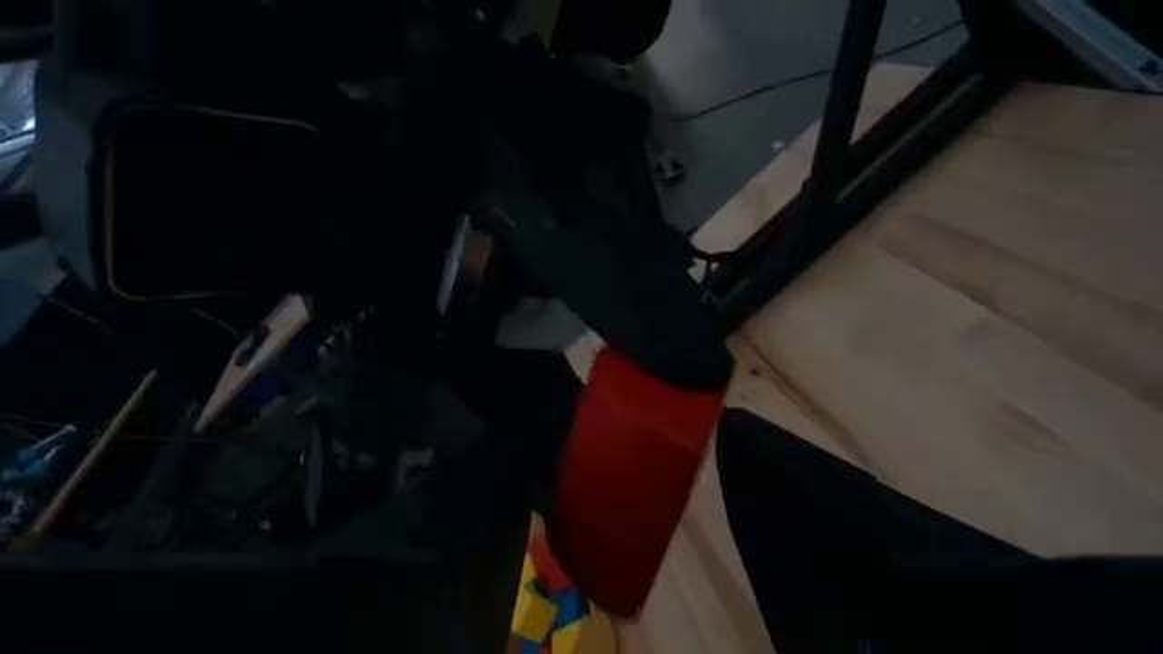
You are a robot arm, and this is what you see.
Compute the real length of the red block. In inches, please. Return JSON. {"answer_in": 1.2}
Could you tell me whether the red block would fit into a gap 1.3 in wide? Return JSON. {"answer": true}
